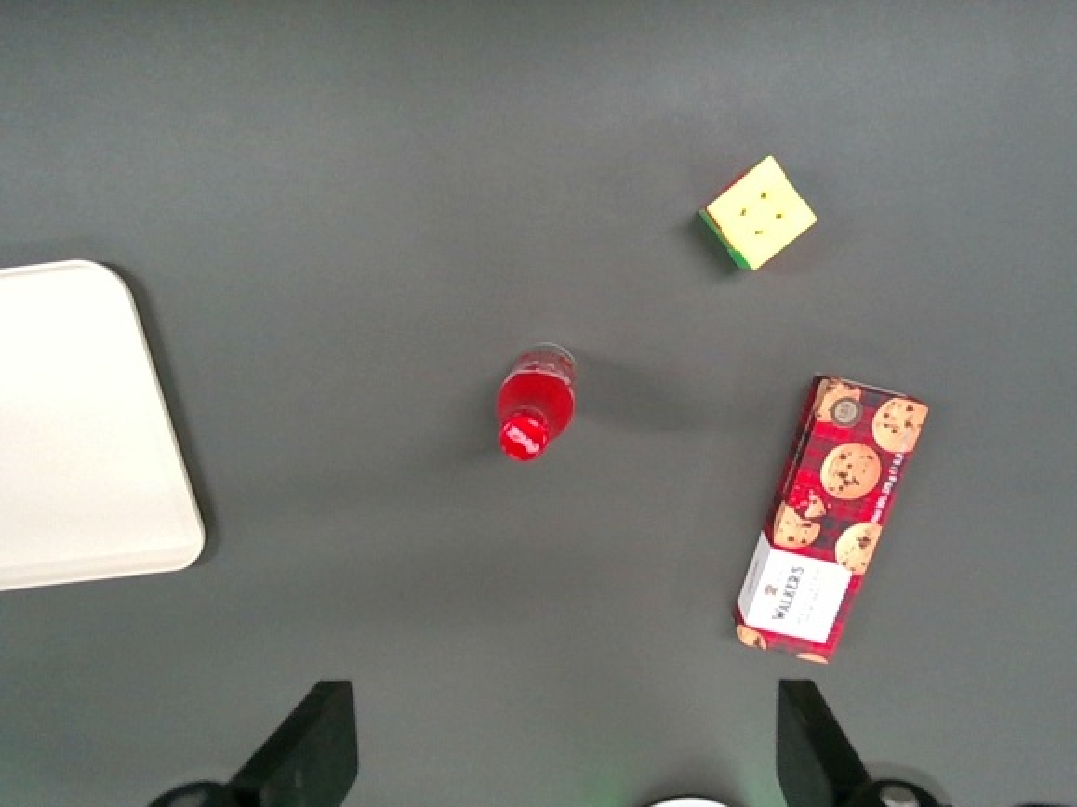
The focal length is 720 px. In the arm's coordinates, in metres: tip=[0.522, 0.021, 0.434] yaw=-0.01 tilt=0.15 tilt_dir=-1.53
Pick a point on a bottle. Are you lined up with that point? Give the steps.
Bottle: at (534, 400)
Where the gripper would land: (590, 360)
Gap right in the image ≈ -0.032 m
Gap up in the image ≈ -0.001 m
Image right, in the arm's axes = (cos(yaw), sin(yaw)) = (cos(-0.01), sin(-0.01)) = (1.000, -0.010)
Image up, in the arm's axes = (-sin(yaw), cos(yaw)) = (0.010, 1.000)
Move = gap right * image right + gap up * image up = -0.032 * (1.000, -0.010) + (-0.001) * (0.010, 1.000) = (-0.032, -0.001) m
Target = tip + move = (0.522, 0.021) + (-0.032, -0.001) = (0.490, 0.020) m
Distance to move = sqrt((-0.032)^2 + (-0.001)^2) = 0.032 m
Lined up (within 0.02 m)? 0.032 >= 0.02, so no
